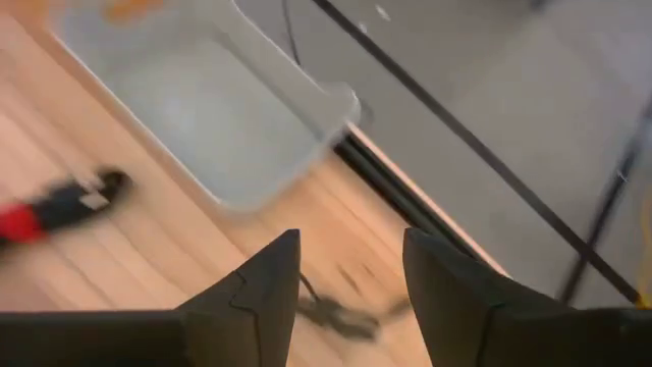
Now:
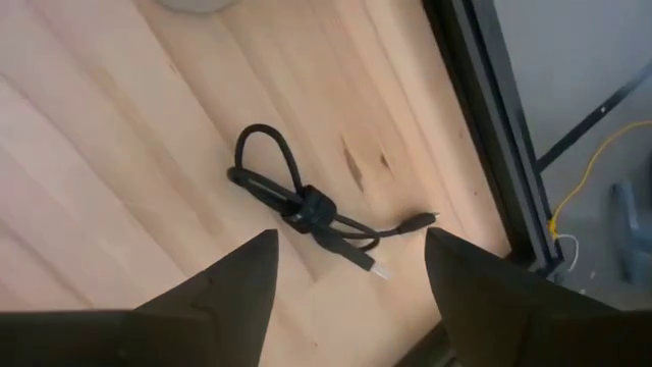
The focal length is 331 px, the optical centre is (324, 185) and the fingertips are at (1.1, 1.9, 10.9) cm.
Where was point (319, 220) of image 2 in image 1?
[331, 314]
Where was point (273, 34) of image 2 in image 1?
[285, 221]
